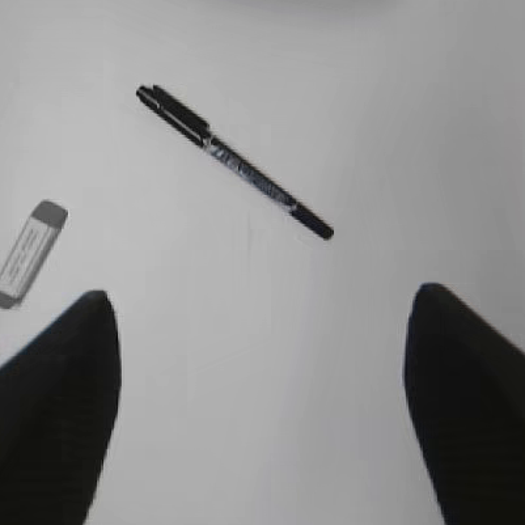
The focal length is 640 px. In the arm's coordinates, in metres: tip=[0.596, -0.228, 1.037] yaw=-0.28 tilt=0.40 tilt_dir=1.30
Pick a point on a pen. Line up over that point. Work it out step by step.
Pen: pixel (185, 121)
Going straight down, the gripper lands at: (259, 235)
Offset right in the picture ~ -0.042 m
Offset up in the picture ~ 0.066 m
Picture right, in the arm's axes = (cos(yaw), sin(yaw)) = (cos(-0.28), sin(-0.28)) = (0.961, -0.276)
Picture up, in the arm's axes = (-sin(yaw), cos(yaw)) = (0.276, 0.961)
Move = offset right * picture right + offset up * picture up = -0.042 * (0.961, -0.276) + 0.066 * (0.276, 0.961) = (-0.022, 0.075) m
Goal = tip + move = (0.596, -0.228) + (-0.022, 0.075) = (0.574, -0.153) m
Distance to move = sqrt((-0.022)**2 + 0.075**2) = 0.078 m
Lined up to begin with (within 0.02 m)? 0.078 >= 0.02, so no
